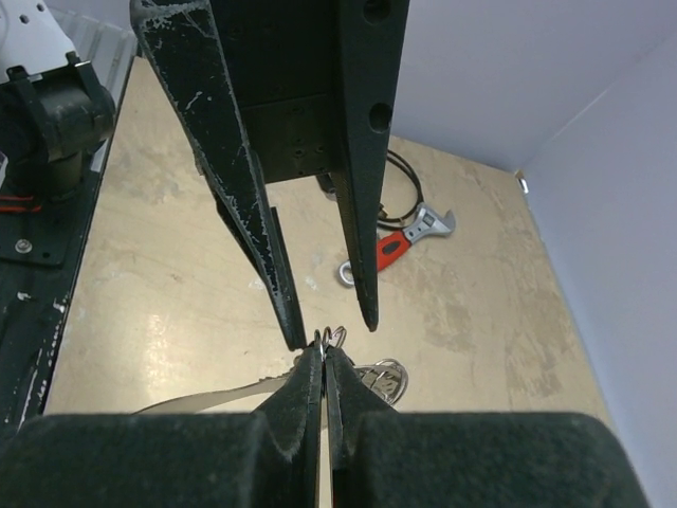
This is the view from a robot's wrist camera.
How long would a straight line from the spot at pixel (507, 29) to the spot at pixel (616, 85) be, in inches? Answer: The distance is about 9.8 inches.
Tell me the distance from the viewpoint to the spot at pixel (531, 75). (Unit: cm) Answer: Roughly 76.6 centimeters from the viewpoint.
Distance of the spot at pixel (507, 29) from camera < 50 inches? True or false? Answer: True
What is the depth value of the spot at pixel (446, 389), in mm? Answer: Its depth is about 561 millimeters.
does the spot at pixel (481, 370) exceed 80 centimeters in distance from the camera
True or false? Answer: False
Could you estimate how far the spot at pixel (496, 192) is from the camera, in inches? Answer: I'd say 33.7 inches.
